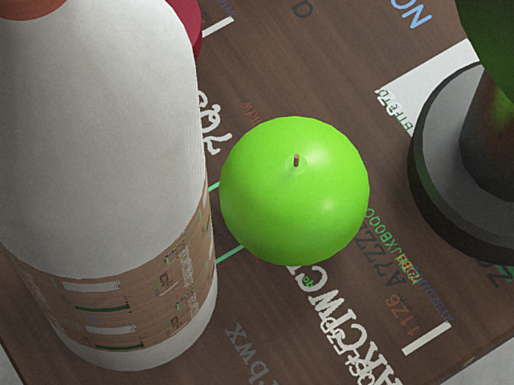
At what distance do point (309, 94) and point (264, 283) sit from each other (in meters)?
0.110

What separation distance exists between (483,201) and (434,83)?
91 mm

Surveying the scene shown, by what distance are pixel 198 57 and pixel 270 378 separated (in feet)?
0.600

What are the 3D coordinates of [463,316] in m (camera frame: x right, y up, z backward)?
(0.104, -0.063, -0.588)

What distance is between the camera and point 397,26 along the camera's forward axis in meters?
0.649

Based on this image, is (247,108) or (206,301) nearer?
(206,301)

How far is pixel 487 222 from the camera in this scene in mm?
569

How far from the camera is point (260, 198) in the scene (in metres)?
0.544

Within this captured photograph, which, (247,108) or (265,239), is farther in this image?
(247,108)

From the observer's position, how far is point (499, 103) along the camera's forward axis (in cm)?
50.5

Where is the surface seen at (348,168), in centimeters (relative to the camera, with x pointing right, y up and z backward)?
(4.3, 1.1, -55.1)

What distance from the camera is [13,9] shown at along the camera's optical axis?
0.308 meters

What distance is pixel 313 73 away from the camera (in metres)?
0.638

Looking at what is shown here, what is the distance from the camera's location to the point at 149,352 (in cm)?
55.0

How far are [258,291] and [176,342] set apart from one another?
0.058m

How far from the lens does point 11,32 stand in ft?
1.045

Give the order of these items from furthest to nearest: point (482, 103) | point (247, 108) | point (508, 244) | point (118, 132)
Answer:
point (247, 108) > point (508, 244) > point (482, 103) > point (118, 132)

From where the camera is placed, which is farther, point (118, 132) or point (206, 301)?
point (206, 301)

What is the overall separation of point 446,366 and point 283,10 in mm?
218

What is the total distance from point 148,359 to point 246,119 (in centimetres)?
14.5

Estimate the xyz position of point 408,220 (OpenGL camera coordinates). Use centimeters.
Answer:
(7.9, -1.5, -60.7)

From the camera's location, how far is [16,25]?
1.034 ft

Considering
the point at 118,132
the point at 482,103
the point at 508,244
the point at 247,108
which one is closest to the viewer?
the point at 118,132
